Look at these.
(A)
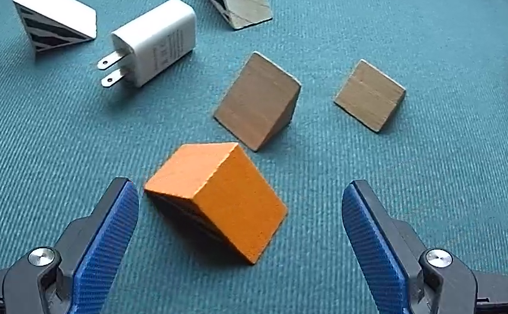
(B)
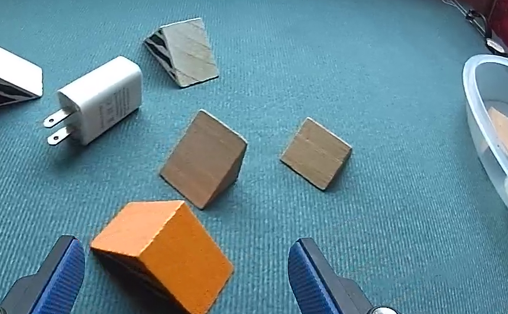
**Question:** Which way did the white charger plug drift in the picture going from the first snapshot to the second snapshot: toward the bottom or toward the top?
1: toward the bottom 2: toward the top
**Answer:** 1

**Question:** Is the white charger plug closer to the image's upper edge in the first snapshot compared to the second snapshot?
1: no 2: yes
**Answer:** 2

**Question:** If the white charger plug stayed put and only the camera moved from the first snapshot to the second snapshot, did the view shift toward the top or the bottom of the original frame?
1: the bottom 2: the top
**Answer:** 2

